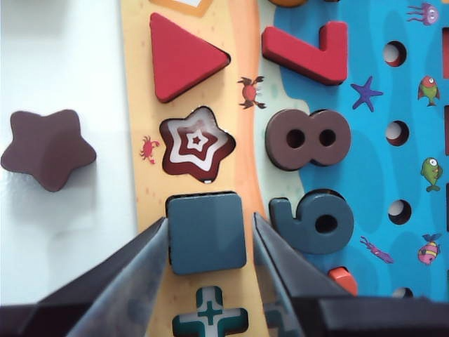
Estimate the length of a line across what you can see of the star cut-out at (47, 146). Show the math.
True size ~ 2.9 cm
Opposite edges: (47, 116), (49, 190)
Size in pixels = sqrt((49 - 47)**2 + (190 - 116)**2) = 74 px
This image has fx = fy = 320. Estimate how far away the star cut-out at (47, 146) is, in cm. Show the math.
Distance = focal length * true size / size in pixels = 320 * 2.9 / 74 = 12.5 cm
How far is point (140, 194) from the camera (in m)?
0.144
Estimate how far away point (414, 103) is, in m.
0.156
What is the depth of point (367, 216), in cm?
15.6
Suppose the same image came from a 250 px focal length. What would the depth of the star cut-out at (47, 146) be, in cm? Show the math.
Distance = focal length * true size / size in pixels = 250 * 2.9 / 74 = 9.8 cm
